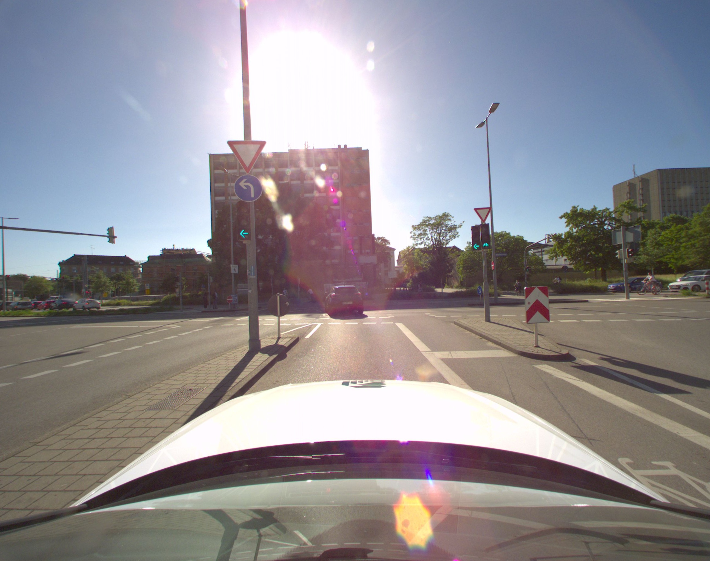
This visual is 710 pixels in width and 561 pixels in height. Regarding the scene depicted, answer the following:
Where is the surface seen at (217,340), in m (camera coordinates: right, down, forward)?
(-4.23, 1.79, 7.89)

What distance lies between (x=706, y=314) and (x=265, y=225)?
1691 inches

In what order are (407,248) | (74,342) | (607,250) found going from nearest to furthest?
(74,342) → (607,250) → (407,248)

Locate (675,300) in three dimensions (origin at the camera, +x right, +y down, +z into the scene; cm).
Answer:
(1709, 115, 1440)

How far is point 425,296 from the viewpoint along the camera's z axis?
31.3 m

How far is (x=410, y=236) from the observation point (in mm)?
60311

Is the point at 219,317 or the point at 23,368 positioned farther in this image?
the point at 219,317

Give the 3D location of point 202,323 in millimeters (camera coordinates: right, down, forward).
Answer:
(-7373, 2070, 12460)

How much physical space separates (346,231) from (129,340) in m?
64.7

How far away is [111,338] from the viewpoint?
9.30m

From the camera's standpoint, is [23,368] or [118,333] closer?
[23,368]

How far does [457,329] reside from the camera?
8246 mm

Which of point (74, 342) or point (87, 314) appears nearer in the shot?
point (74, 342)

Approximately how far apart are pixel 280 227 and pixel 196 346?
1509 inches

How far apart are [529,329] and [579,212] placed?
4296 cm

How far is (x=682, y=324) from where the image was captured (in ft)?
24.8

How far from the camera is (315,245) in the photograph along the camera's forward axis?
47275 mm

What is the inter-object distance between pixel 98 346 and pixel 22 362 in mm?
1678

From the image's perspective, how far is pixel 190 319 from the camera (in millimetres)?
15000

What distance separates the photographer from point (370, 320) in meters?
10.7

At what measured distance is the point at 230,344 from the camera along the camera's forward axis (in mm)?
7134

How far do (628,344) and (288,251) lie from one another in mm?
41310

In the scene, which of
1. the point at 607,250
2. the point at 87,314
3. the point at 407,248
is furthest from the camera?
the point at 407,248
